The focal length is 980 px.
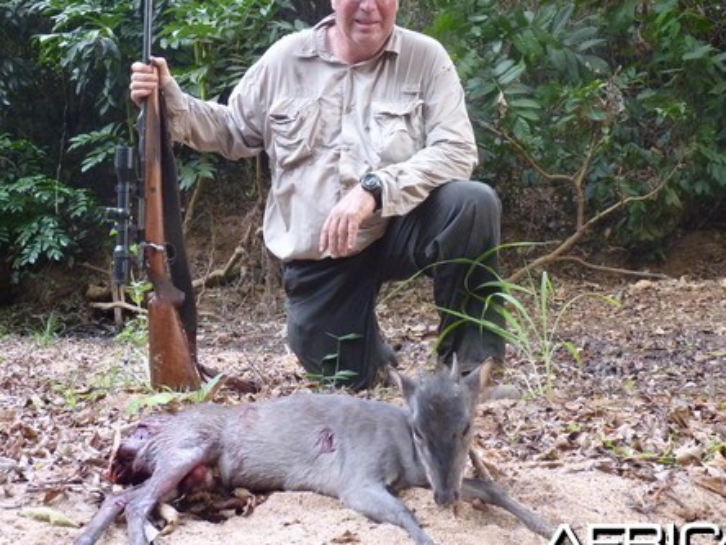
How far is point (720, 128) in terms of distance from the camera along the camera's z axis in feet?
24.7

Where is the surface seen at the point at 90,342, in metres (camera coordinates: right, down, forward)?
(-1.92, 0.49, 6.87)

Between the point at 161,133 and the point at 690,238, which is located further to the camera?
the point at 690,238

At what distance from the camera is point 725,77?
7.57 m

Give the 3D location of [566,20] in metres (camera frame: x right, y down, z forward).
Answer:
(1.36, -1.68, 6.48)

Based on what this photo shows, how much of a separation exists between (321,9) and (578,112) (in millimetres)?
2500

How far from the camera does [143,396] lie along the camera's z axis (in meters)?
3.84

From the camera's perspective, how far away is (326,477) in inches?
115

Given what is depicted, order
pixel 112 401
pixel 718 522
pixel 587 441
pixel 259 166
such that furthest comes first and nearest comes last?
1. pixel 259 166
2. pixel 112 401
3. pixel 587 441
4. pixel 718 522

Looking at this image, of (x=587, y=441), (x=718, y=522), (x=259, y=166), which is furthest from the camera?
(x=259, y=166)

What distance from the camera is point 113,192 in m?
8.96

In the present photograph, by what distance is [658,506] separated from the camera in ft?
9.44

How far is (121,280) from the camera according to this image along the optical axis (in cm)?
385

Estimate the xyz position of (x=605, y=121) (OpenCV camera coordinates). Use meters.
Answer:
(1.63, -1.01, 6.53)

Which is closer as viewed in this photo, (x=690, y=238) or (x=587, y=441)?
(x=587, y=441)

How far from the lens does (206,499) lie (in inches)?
115

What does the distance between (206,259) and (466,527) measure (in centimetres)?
623

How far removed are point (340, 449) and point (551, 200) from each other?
5.50 m

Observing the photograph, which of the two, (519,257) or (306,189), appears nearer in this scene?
(306,189)

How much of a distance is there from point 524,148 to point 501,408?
3311 millimetres

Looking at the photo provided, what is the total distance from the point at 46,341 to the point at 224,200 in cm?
255

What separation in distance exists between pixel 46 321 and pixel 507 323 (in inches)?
211

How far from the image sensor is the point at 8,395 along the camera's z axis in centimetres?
438
